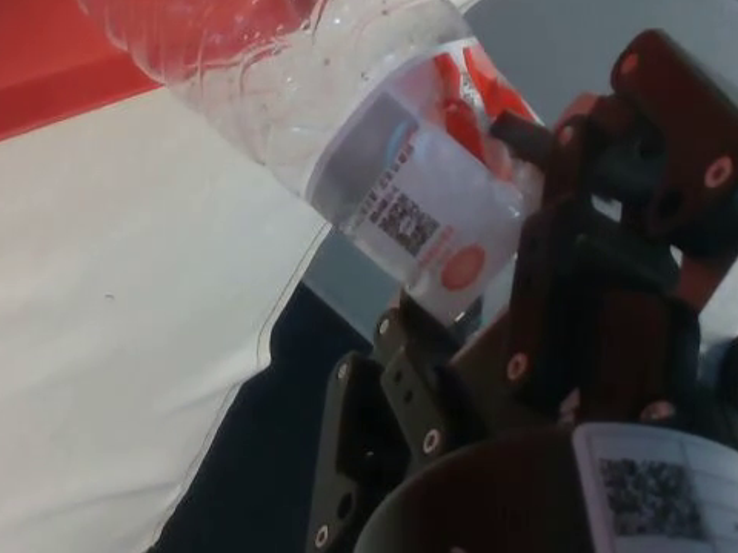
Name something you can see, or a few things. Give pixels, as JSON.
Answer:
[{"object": "red-and-white label band", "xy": [425, 192]}]

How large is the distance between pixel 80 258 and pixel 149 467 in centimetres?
43.4

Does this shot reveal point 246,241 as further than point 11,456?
Yes

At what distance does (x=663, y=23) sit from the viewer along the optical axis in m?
1.045

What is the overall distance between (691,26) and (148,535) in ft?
2.699

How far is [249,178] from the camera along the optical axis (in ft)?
1.802

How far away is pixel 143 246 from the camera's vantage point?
1.624ft

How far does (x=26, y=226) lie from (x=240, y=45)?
21.5cm

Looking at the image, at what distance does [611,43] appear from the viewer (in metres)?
1.080

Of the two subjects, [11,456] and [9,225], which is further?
[11,456]

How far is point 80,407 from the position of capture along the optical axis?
59.1 centimetres

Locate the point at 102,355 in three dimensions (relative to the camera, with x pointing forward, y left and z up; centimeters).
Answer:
(55.9, 15.9, -4.7)

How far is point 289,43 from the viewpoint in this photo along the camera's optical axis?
211mm

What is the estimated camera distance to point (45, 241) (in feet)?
1.353

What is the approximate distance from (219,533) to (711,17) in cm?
84.8

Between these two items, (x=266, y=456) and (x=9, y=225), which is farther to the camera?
(x=266, y=456)

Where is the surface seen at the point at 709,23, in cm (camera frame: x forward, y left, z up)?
(102.0, -36.7, 27.2)

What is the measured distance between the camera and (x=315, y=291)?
1467 mm
